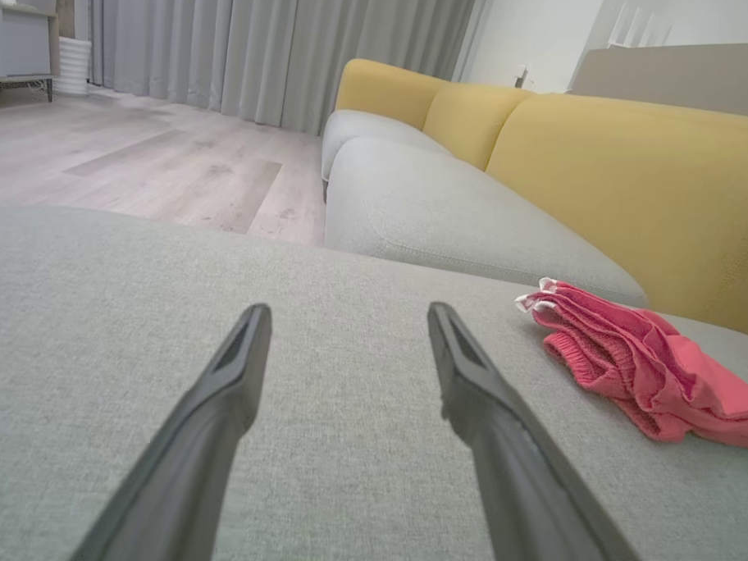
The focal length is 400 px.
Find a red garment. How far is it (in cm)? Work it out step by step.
Pixel: (636, 362)
Edges: (629, 416), (684, 337)
Apparent size = sqrt((684 - 629)**2 + (416 - 337)**2) = 96 px
Physical size ~ 6.8 cm
Depth = focal length * physical size / apparent size = 400 * 6.8 / 96 = 28.3 cm
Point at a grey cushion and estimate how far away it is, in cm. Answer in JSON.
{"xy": [417, 211], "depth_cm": 73.7}
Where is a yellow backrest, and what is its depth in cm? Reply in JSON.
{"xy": [720, 198], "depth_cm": 68.5}
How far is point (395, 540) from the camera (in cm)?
17.6
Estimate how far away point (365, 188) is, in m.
0.89
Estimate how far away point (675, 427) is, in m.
0.26
